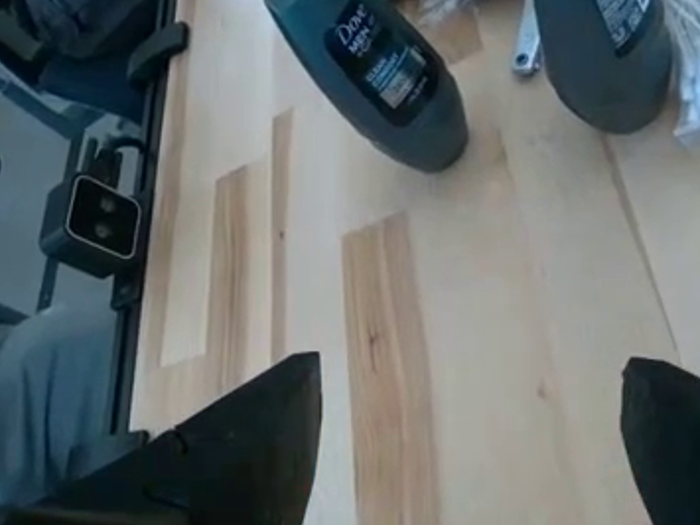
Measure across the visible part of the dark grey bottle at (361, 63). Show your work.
Real size ~ 4.1 cm
Edge pixels: (330, 95), (405, 20)
Apparent size = sqrt((405 - 330)**2 + (95 - 20)**2) = 106 px
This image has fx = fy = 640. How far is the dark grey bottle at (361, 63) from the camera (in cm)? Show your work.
Distance = focal length * real size / apparent size = 640 * 4.1 / 106 = 24.8 cm
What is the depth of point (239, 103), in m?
0.406
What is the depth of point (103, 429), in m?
0.348
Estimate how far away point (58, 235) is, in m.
0.349
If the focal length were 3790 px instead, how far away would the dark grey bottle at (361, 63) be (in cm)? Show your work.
Distance = focal length * real size / apparent size = 3790 * 4.1 / 106 = 146.6 cm
